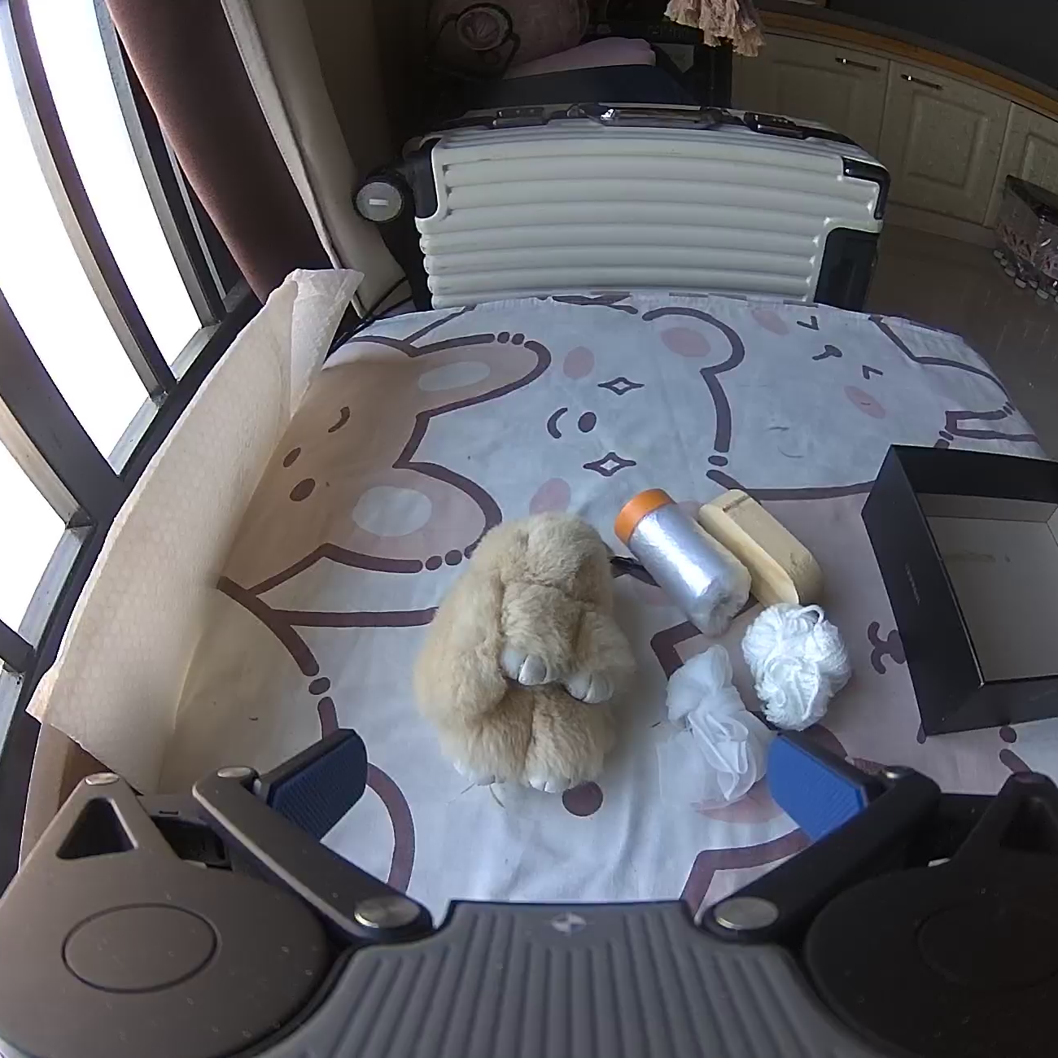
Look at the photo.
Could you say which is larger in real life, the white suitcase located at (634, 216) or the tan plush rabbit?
The white suitcase.
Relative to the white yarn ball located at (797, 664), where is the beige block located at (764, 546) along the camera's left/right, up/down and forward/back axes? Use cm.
0.5 centimeters left, 6.6 centimeters up, 4.2 centimeters forward.
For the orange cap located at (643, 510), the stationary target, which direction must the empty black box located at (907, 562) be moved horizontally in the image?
Left.
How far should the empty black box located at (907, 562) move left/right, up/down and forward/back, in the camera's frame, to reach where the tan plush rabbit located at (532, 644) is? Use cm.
23.2 centimeters left, 4.4 centimeters down, 5.7 centimeters back.
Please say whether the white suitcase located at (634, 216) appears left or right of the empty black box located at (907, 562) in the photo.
Left.
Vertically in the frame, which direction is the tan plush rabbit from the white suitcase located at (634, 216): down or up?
Down.
